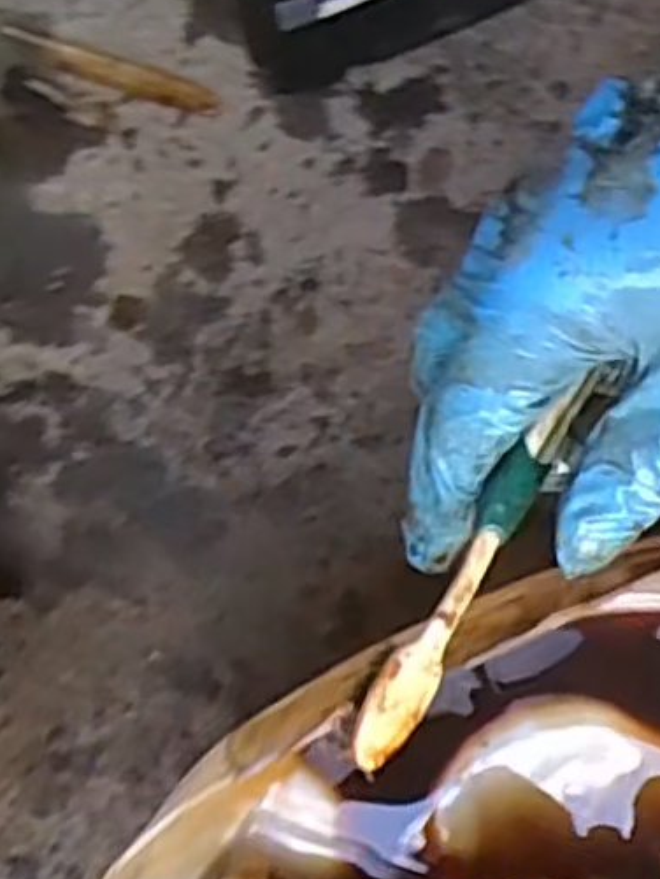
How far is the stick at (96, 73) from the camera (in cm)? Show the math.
Endpoints: (4, 35), (219, 100)
Actual span: about 10.6 cm
Apparent span = sqrt((219 - 4)^2 + (100 - 35)^2) = 225 px
Focal length: about 1160 px
Depth = focal length * actual span / apparent span = 1160 * 10.6 / 225 = 54.6 cm
